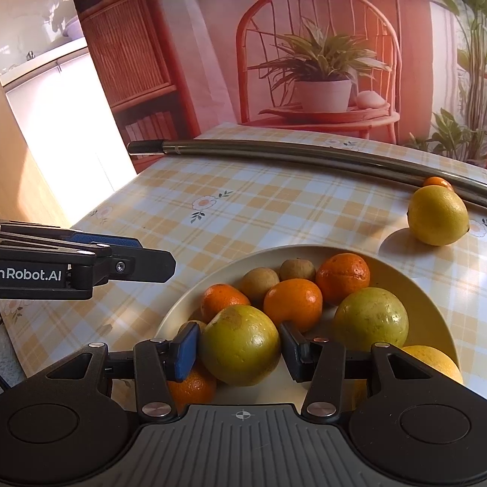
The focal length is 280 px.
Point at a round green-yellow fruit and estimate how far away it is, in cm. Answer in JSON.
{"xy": [241, 342], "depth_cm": 11.9}
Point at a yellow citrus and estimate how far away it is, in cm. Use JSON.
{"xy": [438, 215], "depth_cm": 19.0}
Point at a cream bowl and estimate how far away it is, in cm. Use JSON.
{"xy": [185, 303], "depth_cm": 20.1}
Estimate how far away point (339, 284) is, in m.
0.18
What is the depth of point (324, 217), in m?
0.28
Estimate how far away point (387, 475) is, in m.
0.03
